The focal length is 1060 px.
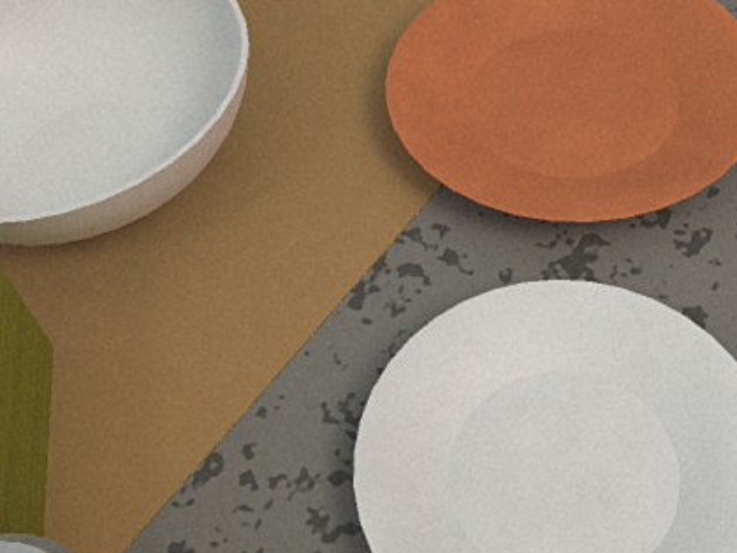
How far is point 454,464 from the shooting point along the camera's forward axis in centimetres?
42.6

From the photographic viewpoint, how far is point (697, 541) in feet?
1.273

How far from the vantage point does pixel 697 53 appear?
0.532 m

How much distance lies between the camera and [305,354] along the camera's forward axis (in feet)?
1.541

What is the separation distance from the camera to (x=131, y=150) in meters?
0.550

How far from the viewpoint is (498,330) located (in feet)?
1.468

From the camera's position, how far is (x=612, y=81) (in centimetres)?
53.7

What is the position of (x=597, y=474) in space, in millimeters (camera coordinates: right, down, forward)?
(89, 77, 415)

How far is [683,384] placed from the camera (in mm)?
423
